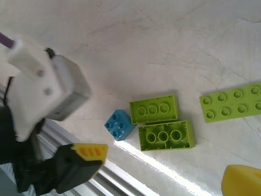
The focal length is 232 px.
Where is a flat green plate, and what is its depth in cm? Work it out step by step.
Position in the image: (235, 101)
Edges: (232, 88), (237, 117)
Apparent size = √((237 − 232)² + (117 − 88)²) = 29 px
True size ≈ 3.2 cm
Depth = focal length × true size ÷ apparent size = 232 × 3.2 ÷ 29 = 25.6 cm
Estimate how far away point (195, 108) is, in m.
0.279
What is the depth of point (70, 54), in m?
0.415
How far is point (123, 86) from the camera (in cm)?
34.3
